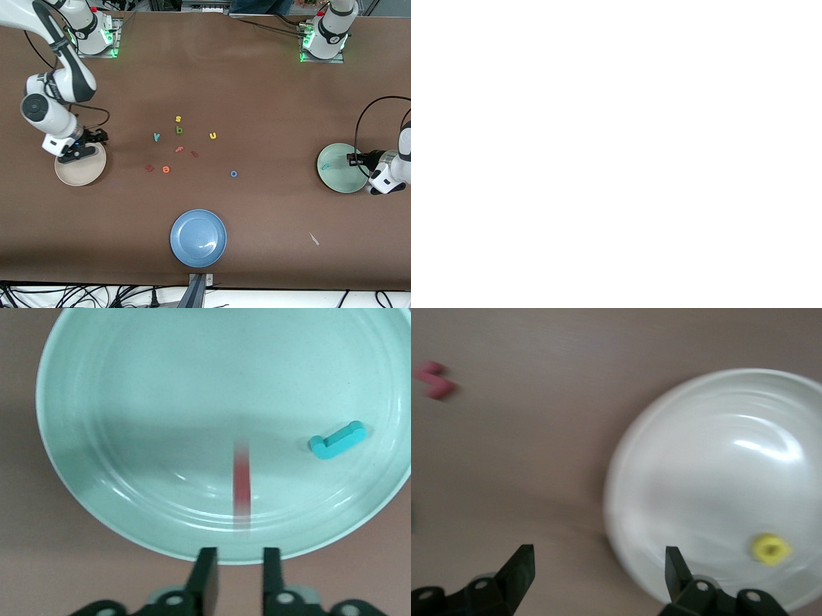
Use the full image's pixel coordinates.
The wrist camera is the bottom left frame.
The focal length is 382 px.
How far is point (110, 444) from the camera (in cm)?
21.0
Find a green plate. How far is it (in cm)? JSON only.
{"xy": [231, 314], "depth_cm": 18.2}
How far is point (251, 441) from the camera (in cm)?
22.3
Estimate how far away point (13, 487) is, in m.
0.23
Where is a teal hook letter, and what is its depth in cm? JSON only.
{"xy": [338, 440], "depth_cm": 22.0}
